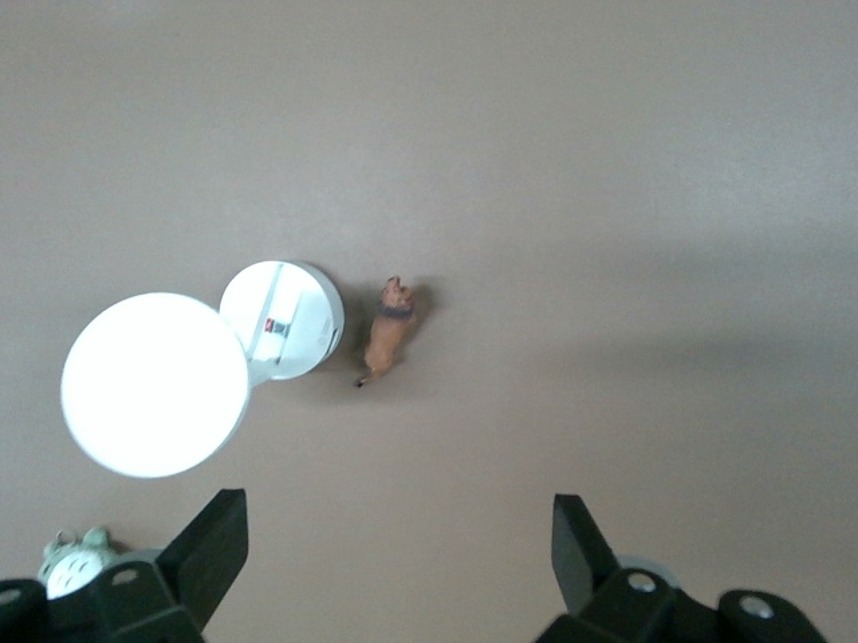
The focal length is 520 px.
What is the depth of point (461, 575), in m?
0.566
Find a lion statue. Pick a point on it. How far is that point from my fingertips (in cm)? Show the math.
Where the fingertips would meet: at (400, 523), depth: about 16.4 cm
Lion statue: at (392, 335), depth: about 47.3 cm
Ahead = object depth - fingertip depth = 47.3 - 16.4 = 30.9 cm
Right of the fingertips: about -2.7 cm
Down from the fingertips: about -5.5 cm
Distance = sqrt(ahead^2 + right^2 + down^2) = sqrt(30.9^2 + (-2.7)^2 + (-5.5)^2) = 31.5 cm
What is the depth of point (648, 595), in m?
0.100
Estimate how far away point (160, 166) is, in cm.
53.5
